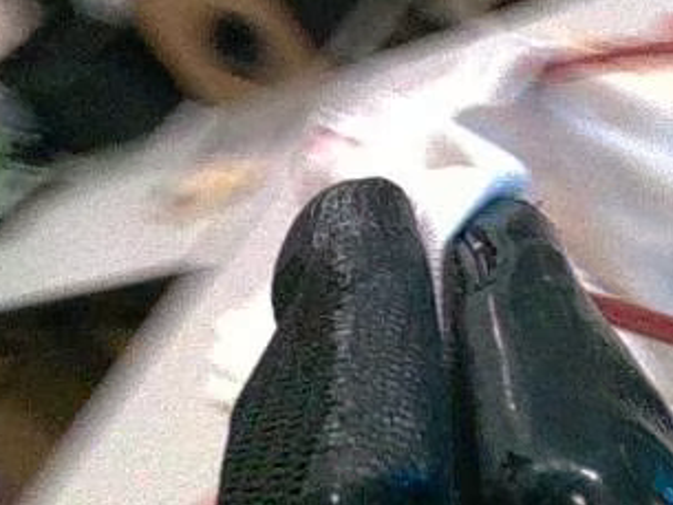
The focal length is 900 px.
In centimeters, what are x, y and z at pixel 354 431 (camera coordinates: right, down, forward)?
(0.1, 1.2, 6.1)

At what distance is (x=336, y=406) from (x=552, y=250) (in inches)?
1.11

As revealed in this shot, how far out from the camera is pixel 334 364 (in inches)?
2.55

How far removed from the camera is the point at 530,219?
0.08 metres

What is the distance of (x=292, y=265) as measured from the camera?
0.08 meters

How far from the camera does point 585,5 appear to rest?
857 millimetres

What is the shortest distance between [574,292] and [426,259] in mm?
13

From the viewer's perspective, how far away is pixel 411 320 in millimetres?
70

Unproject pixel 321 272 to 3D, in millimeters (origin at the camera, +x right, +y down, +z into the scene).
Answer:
(-1, 2, 75)

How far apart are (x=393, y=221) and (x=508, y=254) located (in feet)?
0.03

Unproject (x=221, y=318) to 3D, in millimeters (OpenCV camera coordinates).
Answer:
(-96, 55, 774)

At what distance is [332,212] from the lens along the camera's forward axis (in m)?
0.08

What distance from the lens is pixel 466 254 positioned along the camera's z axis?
8.2 cm

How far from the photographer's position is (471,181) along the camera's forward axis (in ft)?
0.30

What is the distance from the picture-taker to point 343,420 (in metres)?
0.06
